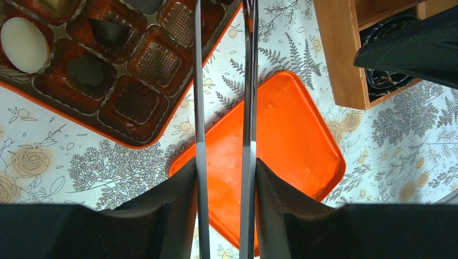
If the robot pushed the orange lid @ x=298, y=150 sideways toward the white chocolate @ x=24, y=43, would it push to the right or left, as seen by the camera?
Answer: Left.
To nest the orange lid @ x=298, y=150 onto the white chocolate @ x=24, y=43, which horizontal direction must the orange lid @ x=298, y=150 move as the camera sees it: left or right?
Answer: Left.
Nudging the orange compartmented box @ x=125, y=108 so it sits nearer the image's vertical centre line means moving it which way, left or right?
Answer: Right.
